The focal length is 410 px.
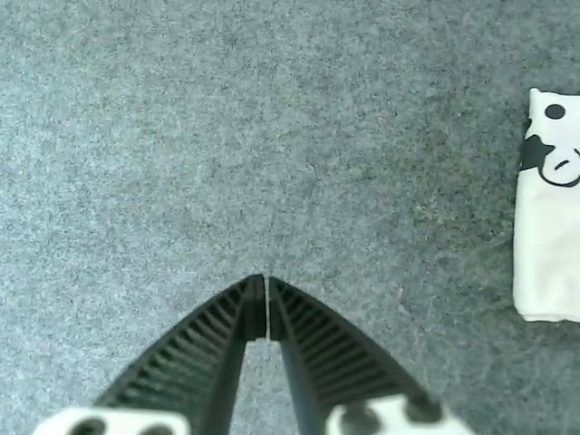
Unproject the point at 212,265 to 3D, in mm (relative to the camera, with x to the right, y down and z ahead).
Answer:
(-41, 31, 242)

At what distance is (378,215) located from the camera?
232 mm

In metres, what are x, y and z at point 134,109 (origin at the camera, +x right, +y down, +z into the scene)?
(-0.086, -0.061, 0.241)

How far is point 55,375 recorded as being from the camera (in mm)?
246

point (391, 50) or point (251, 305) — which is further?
point (391, 50)

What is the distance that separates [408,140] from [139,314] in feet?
0.604

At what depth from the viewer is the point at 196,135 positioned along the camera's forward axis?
0.795 feet

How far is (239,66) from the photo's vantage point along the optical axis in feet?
0.769

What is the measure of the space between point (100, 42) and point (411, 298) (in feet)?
0.755

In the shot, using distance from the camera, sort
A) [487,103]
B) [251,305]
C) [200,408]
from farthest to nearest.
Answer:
[487,103]
[251,305]
[200,408]

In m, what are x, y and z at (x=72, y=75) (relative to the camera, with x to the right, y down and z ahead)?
(-0.121, -0.080, 0.239)

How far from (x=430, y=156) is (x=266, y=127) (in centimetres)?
9.4

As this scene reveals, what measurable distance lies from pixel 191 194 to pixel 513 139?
0.599 ft

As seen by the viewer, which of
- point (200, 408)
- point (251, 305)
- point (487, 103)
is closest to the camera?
point (200, 408)

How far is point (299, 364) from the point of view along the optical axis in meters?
0.092

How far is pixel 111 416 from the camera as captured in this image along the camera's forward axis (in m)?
0.072

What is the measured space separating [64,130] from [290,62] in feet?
0.452

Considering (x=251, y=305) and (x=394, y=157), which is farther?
(x=394, y=157)

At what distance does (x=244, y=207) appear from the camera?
0.790 ft

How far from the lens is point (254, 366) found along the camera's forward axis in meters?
0.242

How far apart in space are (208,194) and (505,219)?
16.6 centimetres

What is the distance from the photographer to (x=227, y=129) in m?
0.241

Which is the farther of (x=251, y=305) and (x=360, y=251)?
(x=360, y=251)
